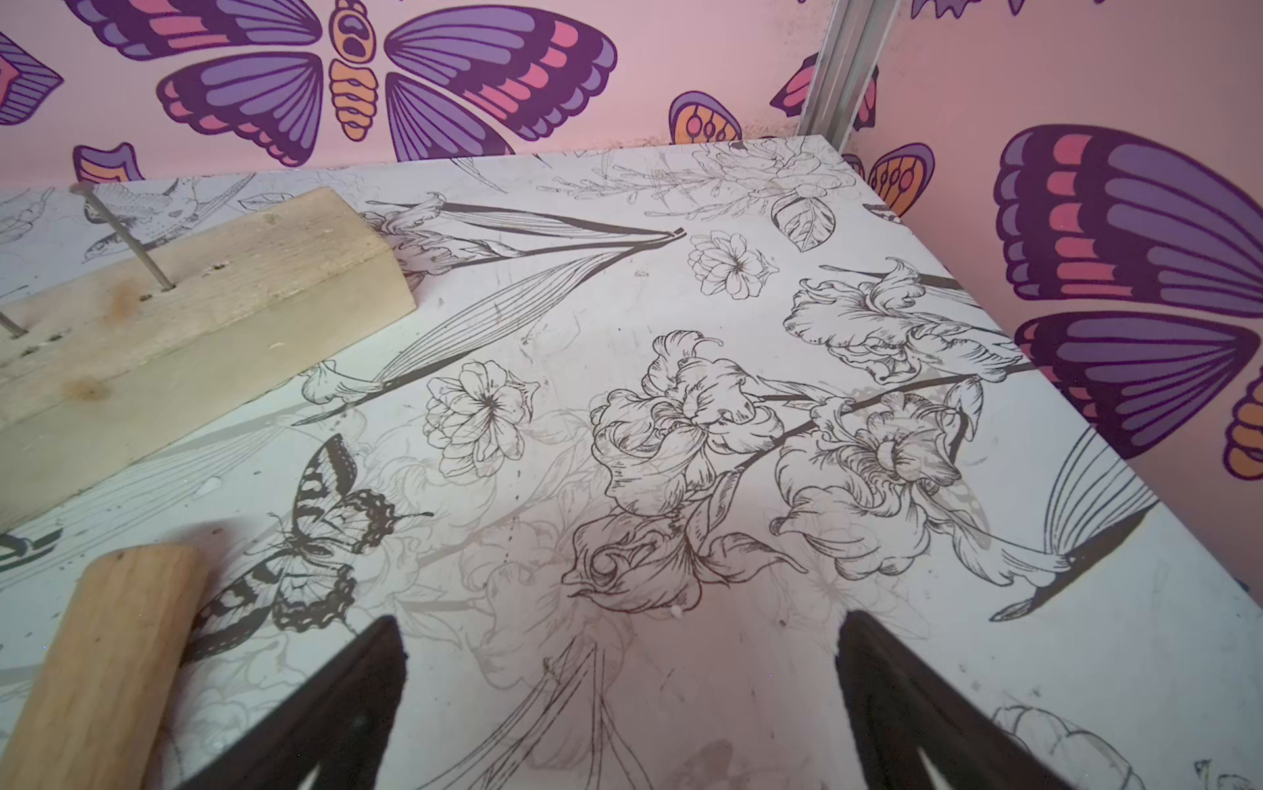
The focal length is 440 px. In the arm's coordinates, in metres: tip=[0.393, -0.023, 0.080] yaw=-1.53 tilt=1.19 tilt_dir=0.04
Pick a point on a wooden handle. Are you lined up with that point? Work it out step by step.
Wooden handle: at (99, 656)
Where the gripper would land if lowered vertically: (621, 700)
Gap right in the picture ≈ -0.160 m
Gap up in the picture ≈ 0.006 m
Picture right, in the arm's axes = (cos(yaw), sin(yaw)) = (cos(-1.53), sin(-1.53)) = (0.041, -0.999)
Picture up, in the arm's axes = (-sin(yaw), cos(yaw)) = (0.999, 0.041)
Move = gap right × picture right + gap up × picture up = -0.160 × (0.041, -0.999) + 0.006 × (0.999, 0.041) = (-0.001, 0.160) m
New position = tip + move = (0.393, -0.023) + (-0.001, 0.160) = (0.392, 0.137) m
Distance to move = √((-0.001)² + 0.160²) = 0.160 m
Lined up (within 0.02 m)? 0.160 ≥ 0.02, so no
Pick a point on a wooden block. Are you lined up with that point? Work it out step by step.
Wooden block: at (133, 363)
Where the gripper would land if lowered vertically: (621, 700)
Gap right in the picture ≈ -0.202 m
Gap up in the picture ≈ 0.099 m
Picture right, in the arm's axes = (cos(yaw), sin(yaw)) = (cos(-1.53), sin(-1.53)) = (0.041, -0.999)
Picture up, in the arm's axes = (-sin(yaw), cos(yaw)) = (0.999, 0.041)
Move = gap right × picture right + gap up × picture up = -0.202 × (0.041, -0.999) + 0.099 × (0.999, 0.041) = (0.091, 0.206) m
New position = tip + move = (0.393, -0.023) + (0.091, 0.206) = (0.484, 0.183) m
Distance to move = √(0.091² + 0.206²) = 0.225 m
Lined up (within 0.02 m)? 0.225 ≥ 0.02, so no
